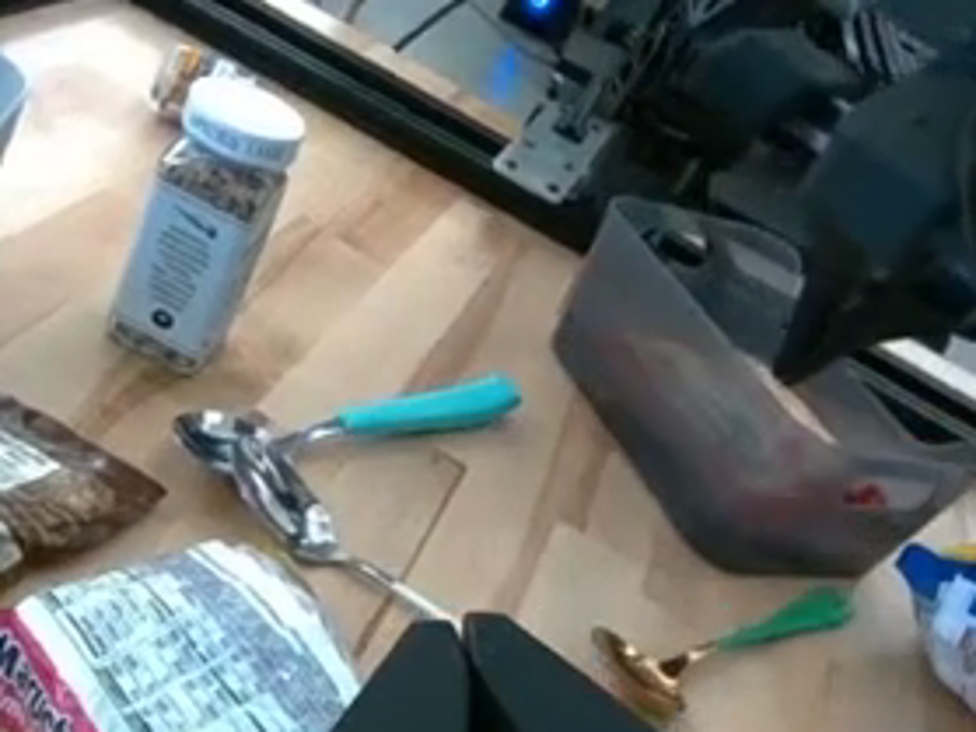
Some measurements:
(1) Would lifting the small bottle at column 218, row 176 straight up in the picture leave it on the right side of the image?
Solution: no
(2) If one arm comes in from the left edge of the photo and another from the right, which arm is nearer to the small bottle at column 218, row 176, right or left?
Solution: left
